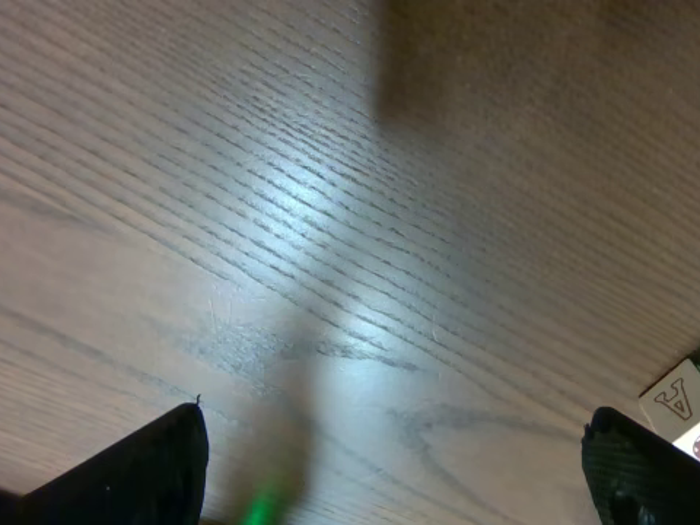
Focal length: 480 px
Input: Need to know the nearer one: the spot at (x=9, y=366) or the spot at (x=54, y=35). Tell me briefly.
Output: Closer: the spot at (x=54, y=35)
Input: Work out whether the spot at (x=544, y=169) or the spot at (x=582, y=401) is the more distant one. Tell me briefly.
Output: the spot at (x=582, y=401)
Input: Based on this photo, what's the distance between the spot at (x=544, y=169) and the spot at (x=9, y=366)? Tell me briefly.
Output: Estimated: 26 cm.
